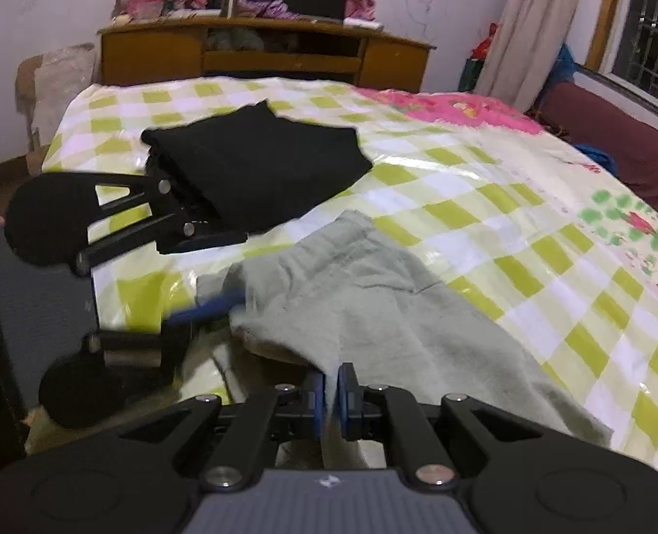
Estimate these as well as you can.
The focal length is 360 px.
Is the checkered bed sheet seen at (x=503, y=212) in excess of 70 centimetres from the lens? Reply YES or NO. NO
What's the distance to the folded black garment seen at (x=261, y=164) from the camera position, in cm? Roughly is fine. 37
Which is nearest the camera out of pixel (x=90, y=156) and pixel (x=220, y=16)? pixel (x=90, y=156)
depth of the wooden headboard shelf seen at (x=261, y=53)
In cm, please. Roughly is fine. 110
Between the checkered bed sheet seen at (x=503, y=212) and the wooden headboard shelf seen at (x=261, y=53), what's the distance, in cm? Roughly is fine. 107
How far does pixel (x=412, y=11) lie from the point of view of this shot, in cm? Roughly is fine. 167
